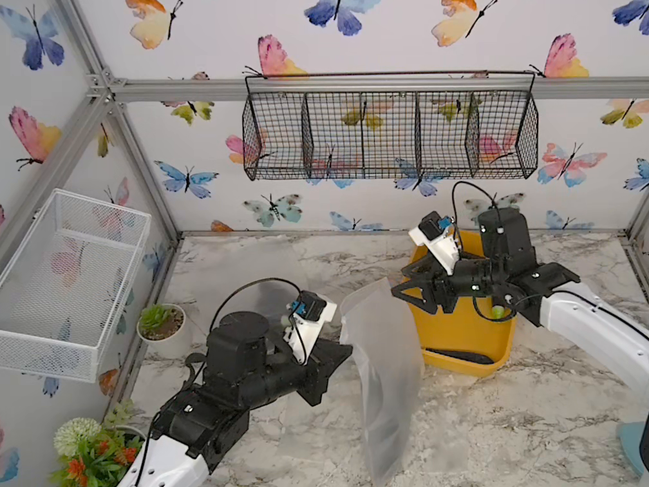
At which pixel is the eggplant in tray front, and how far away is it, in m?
(471, 357), 0.961 m
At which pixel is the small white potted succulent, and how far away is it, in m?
(158, 326), 0.947 m
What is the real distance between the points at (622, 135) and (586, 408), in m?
0.576
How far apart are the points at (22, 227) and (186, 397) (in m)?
0.385
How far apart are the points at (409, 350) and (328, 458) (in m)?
0.246
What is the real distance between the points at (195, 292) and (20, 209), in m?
0.435
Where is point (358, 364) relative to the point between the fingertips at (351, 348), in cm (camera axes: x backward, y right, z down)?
-0.1, 1.1, 2.5
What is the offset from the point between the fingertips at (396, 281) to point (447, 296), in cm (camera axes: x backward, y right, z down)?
7.4, 7.5, 2.2
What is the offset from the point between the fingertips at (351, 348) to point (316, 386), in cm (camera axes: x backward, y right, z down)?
9.6, -4.0, 3.7
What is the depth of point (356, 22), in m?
0.882
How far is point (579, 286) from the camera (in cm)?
61.8
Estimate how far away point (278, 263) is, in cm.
118.8
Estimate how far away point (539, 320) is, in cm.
63.9
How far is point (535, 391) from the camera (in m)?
0.960
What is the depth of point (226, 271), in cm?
118.2
